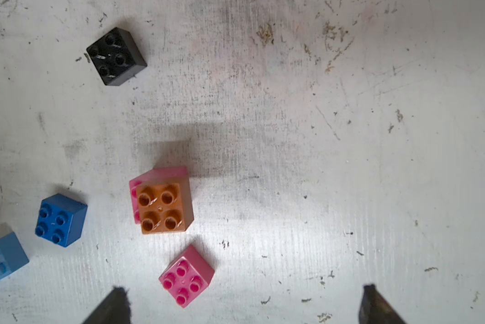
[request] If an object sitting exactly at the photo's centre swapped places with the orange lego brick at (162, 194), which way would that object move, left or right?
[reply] Left
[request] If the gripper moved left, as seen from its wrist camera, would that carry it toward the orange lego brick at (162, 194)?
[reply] Yes
